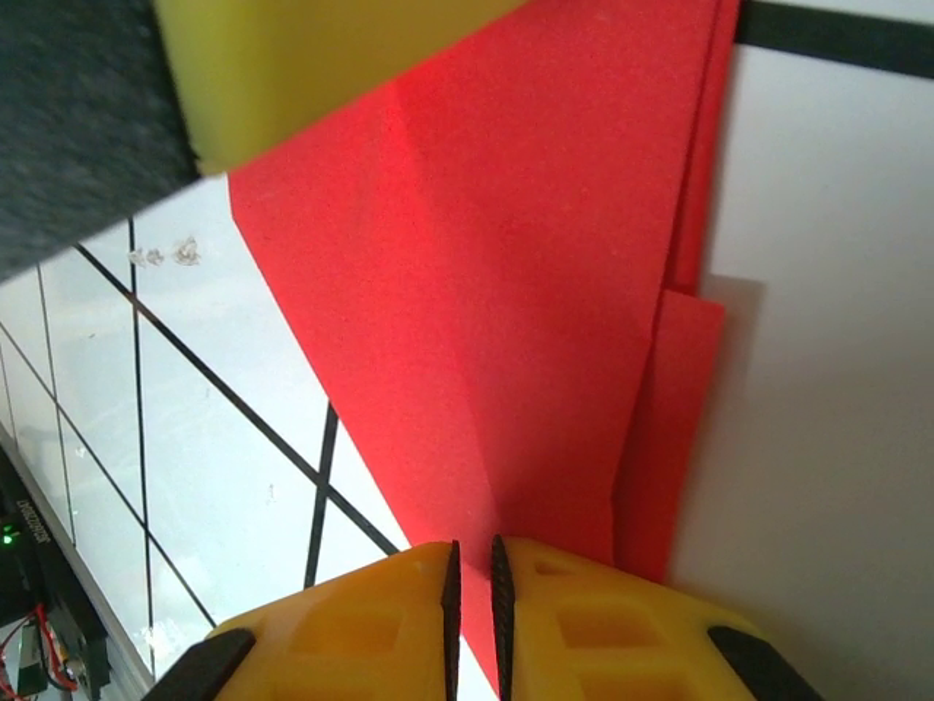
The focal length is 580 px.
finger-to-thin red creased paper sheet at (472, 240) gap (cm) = 5.2
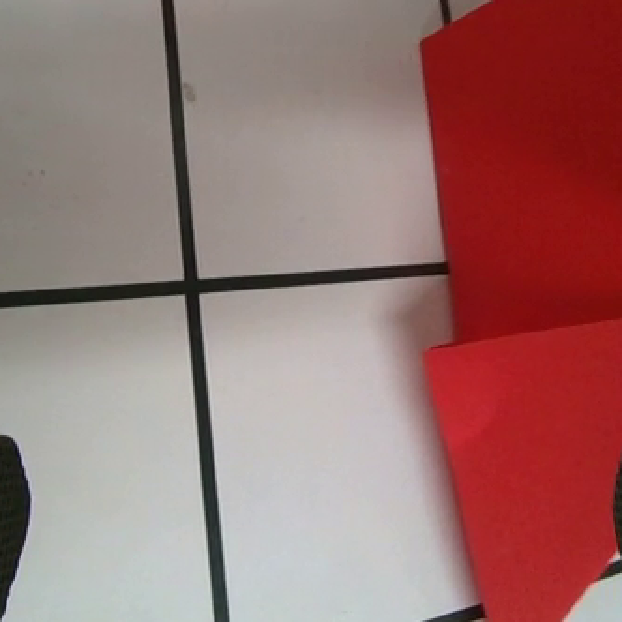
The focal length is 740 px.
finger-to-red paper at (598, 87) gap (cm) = 14.4
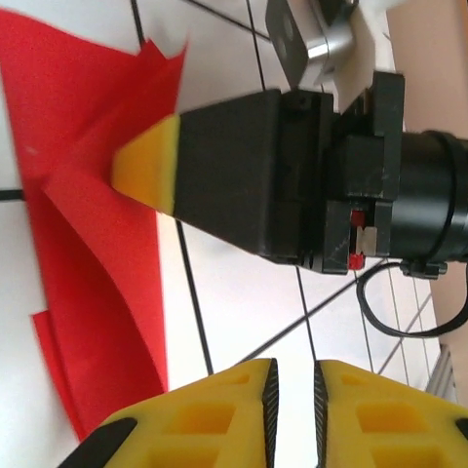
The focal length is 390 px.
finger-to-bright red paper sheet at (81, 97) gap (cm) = 13.3
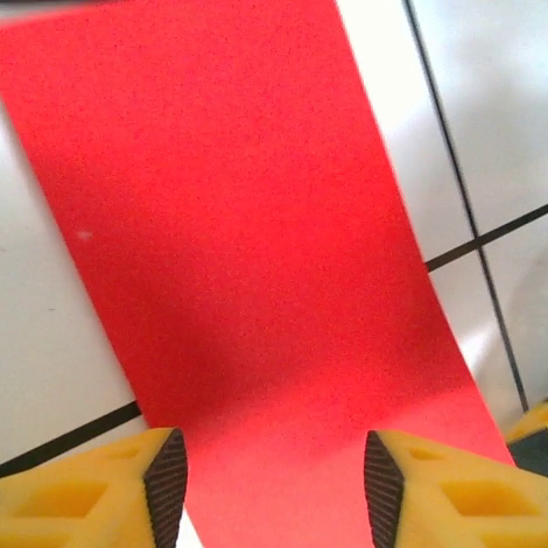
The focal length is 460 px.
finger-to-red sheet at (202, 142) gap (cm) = 8.1
